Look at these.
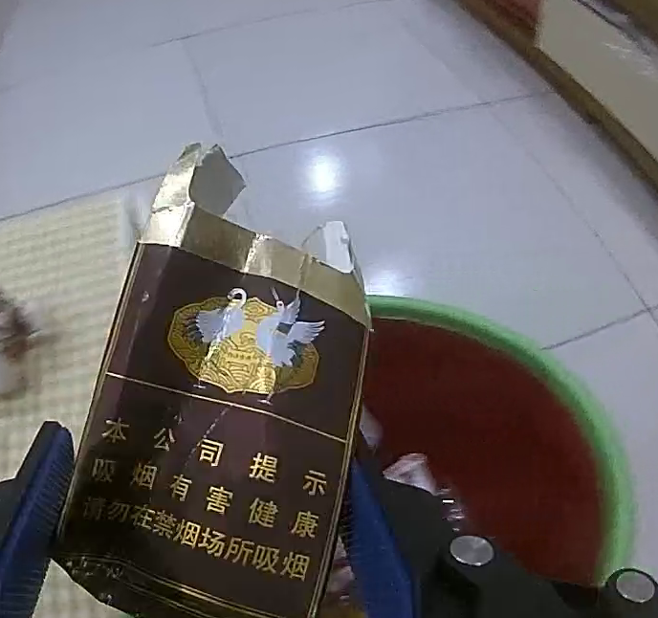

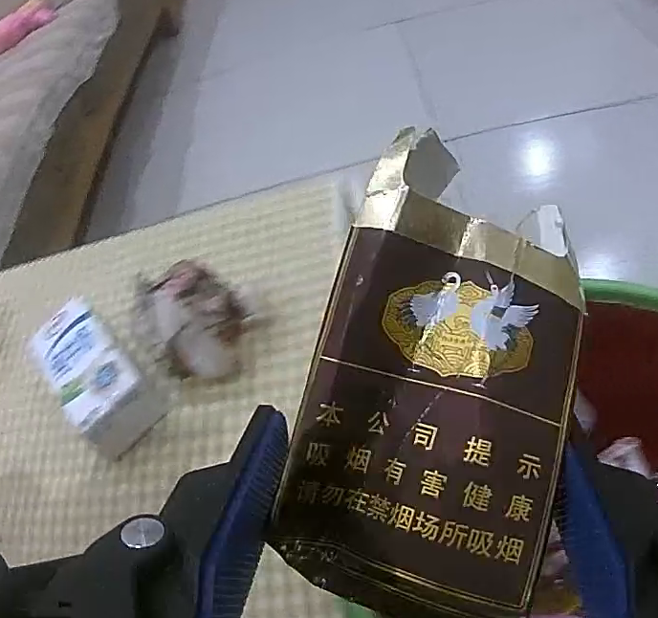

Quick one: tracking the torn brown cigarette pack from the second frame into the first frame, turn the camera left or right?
Left.
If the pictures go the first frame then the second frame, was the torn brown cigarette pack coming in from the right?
No.
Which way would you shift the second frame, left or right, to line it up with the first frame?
Left.
